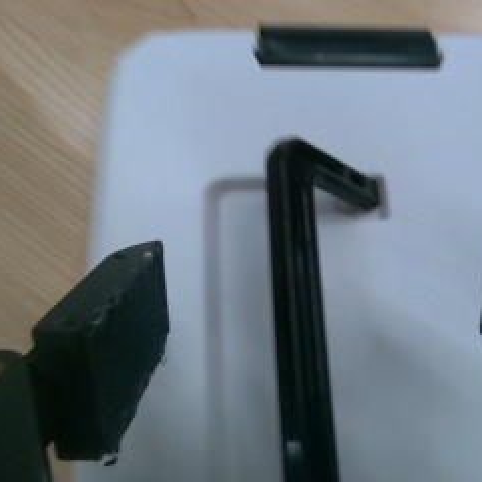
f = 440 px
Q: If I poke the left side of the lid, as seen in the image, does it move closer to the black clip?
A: No
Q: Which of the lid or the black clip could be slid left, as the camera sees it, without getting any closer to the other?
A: The black clip
